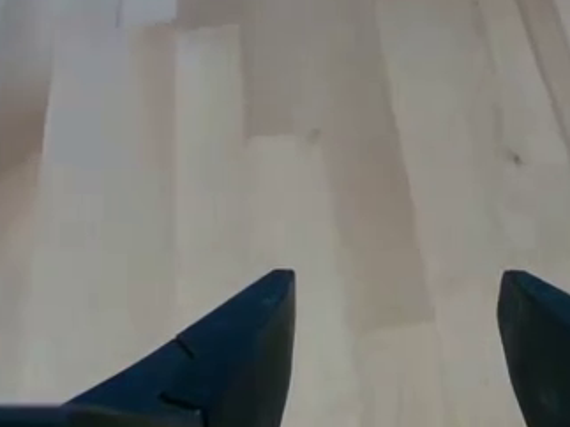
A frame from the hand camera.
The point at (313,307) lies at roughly 31.2 cm from the camera.
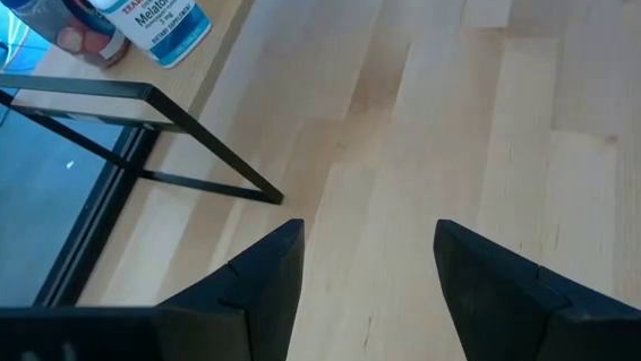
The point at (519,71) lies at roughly 32.8 cm from the camera.
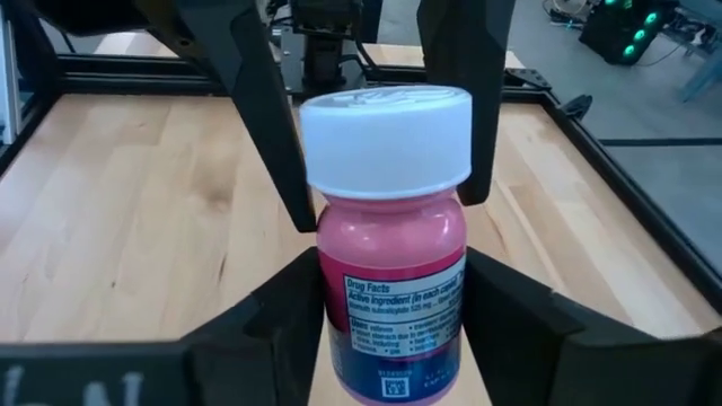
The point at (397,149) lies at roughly 7.1 cm from the camera.
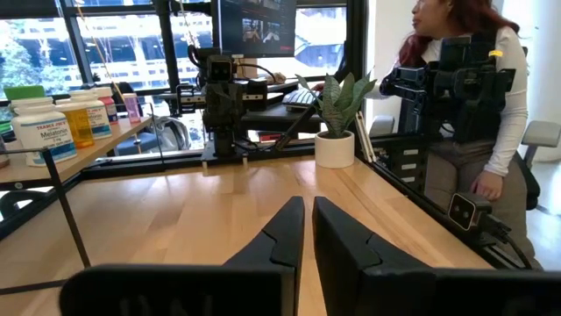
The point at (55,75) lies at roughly 275.7 cm from the camera.
